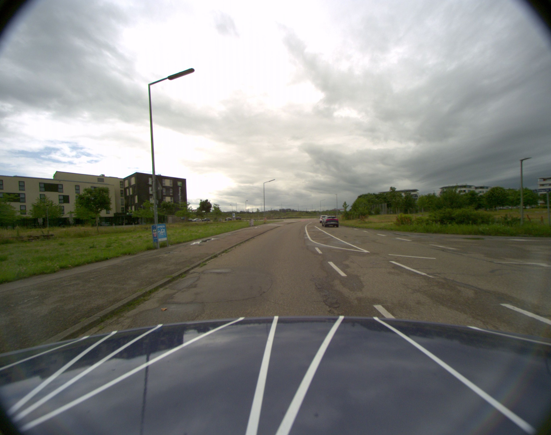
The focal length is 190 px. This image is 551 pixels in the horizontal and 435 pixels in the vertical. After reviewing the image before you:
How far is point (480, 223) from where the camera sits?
49.5 ft

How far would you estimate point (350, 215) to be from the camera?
35.7m

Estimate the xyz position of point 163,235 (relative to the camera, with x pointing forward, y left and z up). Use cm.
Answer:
(1000, 585, -81)

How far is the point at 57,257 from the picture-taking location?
855cm

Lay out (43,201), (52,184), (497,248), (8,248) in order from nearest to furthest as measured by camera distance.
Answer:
(497,248), (8,248), (43,201), (52,184)

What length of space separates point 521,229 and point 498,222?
2494 millimetres

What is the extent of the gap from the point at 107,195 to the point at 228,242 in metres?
19.5

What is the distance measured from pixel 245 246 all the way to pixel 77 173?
2992 inches

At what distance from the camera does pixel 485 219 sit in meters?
15.0

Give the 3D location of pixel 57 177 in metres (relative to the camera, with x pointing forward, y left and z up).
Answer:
(59.15, 66.86, 12.77)

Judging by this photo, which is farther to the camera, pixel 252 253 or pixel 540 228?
pixel 540 228

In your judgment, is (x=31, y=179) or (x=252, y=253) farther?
(x=31, y=179)

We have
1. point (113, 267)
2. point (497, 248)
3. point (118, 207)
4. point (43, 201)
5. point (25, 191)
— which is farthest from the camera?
point (118, 207)

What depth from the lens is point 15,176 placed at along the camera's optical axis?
4738 centimetres

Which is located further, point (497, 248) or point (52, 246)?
point (52, 246)

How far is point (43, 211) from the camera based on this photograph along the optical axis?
4005cm

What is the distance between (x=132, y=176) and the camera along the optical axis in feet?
203

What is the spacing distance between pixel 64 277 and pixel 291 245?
29.4 feet

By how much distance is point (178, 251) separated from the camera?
9642mm

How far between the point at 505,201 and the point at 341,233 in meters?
69.3

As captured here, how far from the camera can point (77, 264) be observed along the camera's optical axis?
6594 millimetres

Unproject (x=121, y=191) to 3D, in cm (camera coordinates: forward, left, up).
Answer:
(6673, 5340, 980)

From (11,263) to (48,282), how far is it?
467 cm
